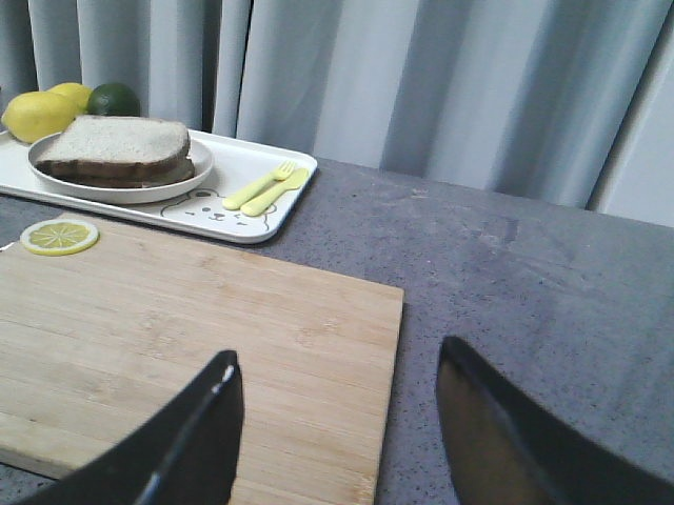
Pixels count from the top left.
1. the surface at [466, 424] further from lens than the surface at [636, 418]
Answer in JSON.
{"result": false}
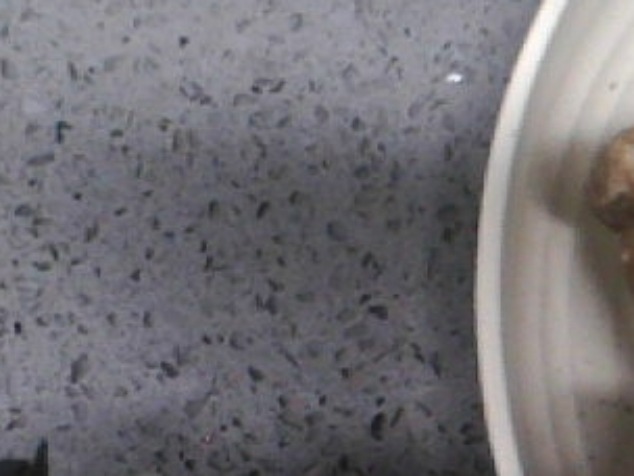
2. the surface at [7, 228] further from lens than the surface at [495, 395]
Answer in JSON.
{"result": true}
